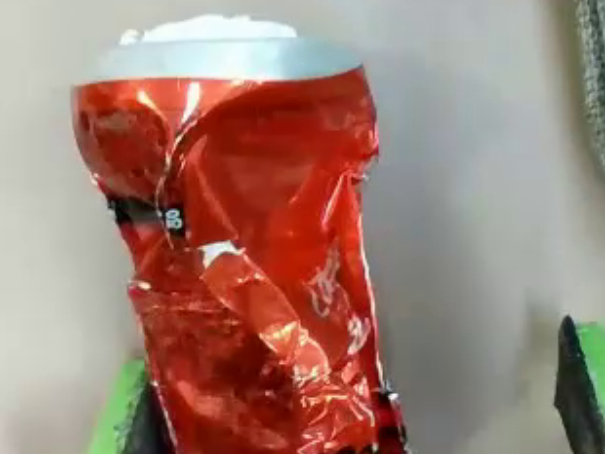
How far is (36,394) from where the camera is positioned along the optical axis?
0.520 feet

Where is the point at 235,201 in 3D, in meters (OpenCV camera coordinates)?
(-0.010, -0.004, 0.106)

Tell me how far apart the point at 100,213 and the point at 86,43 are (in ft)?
0.121

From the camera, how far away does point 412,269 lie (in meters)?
0.154

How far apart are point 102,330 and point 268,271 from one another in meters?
0.063

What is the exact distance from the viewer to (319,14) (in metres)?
0.144

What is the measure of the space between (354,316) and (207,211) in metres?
0.031

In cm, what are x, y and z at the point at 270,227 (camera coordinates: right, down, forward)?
(-0.5, 0.0, 10.9)

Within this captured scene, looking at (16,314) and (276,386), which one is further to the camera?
(16,314)

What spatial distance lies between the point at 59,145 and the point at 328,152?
0.068 meters

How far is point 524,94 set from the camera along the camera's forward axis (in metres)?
0.148

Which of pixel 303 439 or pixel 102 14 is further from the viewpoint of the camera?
pixel 102 14

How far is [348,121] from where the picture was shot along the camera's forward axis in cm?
11.3

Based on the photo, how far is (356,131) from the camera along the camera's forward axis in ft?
0.376

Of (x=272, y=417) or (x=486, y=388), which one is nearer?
(x=272, y=417)

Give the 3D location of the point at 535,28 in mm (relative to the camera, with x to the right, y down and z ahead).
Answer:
(51, -43, 145)

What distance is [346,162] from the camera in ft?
0.373

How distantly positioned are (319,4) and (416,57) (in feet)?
0.077

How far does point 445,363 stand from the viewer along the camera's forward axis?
159 mm

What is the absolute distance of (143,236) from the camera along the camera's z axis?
0.111m

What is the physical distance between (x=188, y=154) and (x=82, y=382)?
0.266 ft
